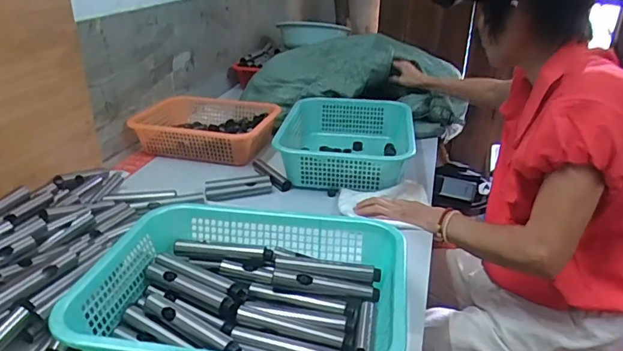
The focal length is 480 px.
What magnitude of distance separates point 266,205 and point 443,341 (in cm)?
43.2

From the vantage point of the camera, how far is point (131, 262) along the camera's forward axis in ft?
2.21

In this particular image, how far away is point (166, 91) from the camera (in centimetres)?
132.6

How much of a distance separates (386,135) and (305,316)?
2.344ft

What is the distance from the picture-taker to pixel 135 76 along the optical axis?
1.19 m

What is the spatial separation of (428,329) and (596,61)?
50.8 cm

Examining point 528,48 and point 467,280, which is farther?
point 467,280

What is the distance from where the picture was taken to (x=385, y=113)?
1243mm

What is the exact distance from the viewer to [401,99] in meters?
1.33

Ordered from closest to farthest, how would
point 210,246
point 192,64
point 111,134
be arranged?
1. point 210,246
2. point 111,134
3. point 192,64

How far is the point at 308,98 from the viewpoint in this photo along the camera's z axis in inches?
49.36

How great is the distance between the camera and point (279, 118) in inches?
52.11

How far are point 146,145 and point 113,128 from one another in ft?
0.27

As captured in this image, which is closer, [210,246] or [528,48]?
[210,246]

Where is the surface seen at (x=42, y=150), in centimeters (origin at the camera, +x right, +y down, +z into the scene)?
(-51.6, -4.8, 92.2)

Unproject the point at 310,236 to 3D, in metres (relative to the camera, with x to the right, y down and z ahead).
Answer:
(-0.001, 0.091, 0.720)

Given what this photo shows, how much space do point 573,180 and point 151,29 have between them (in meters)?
1.01

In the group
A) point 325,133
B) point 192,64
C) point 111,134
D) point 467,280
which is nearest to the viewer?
point 467,280

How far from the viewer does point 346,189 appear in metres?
1.01

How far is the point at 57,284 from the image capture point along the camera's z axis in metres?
0.66

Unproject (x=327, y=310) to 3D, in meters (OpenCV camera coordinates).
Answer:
(0.021, 0.178, 0.636)

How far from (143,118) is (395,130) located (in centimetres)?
63.9

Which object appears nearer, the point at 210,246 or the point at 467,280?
the point at 210,246
